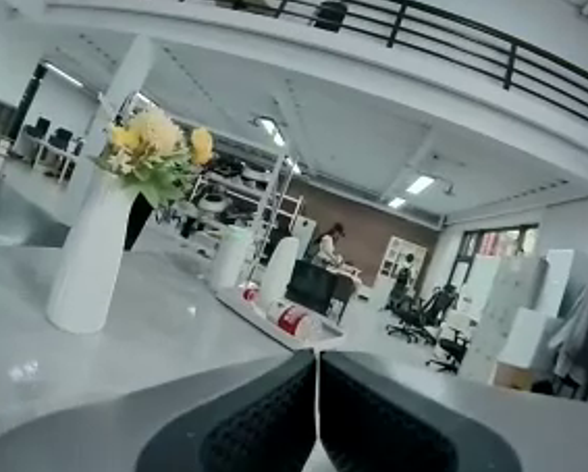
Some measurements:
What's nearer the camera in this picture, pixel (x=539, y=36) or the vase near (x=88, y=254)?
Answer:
The vase near (x=88, y=254)
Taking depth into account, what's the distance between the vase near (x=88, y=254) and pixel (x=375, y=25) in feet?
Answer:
12 feet
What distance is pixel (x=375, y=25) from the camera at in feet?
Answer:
9 feet
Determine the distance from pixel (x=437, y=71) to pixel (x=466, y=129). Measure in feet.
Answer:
2 feet
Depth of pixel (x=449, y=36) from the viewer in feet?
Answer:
9 feet
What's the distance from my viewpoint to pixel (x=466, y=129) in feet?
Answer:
8 feet
